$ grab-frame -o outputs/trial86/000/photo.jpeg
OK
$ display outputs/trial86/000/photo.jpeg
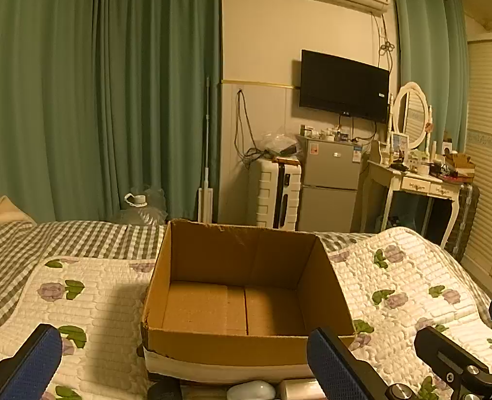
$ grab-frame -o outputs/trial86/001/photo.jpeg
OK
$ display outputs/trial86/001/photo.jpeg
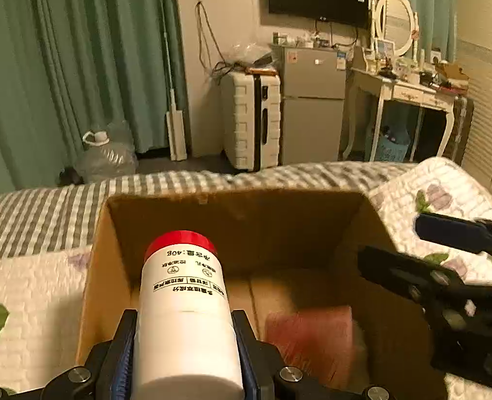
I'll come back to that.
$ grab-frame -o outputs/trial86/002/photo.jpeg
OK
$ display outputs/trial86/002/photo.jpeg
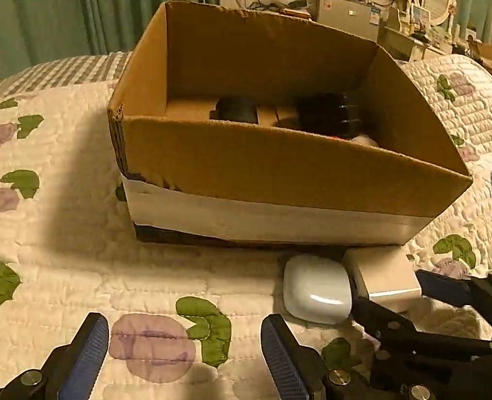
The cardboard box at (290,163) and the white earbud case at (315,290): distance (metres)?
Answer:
0.08m.
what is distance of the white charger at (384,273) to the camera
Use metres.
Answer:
0.19m.
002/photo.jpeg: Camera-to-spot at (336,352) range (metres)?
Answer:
0.16m.
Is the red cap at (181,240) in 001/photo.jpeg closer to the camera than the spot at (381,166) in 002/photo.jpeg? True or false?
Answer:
True.
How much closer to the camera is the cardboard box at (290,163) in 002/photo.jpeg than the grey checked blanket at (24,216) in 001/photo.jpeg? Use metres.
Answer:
0.20m.
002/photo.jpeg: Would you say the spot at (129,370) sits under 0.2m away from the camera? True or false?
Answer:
True.
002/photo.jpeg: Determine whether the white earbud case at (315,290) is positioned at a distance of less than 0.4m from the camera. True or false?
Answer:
True.
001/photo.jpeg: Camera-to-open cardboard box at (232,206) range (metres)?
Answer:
0.23m.
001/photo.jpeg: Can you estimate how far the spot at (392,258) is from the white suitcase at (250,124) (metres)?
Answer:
1.59m.
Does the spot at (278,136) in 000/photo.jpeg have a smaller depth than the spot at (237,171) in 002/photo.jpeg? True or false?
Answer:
False.
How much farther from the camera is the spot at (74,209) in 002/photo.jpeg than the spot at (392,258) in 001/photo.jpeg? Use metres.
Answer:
0.07m.
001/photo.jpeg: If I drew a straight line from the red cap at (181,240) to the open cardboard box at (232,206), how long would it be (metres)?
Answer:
0.11m.
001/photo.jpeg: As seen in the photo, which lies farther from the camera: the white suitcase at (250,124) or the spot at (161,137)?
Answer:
The spot at (161,137).
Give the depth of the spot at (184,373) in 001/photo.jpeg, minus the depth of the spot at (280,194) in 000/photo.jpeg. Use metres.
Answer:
-1.81m.
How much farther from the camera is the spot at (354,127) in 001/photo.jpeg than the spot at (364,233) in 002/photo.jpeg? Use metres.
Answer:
1.86m.
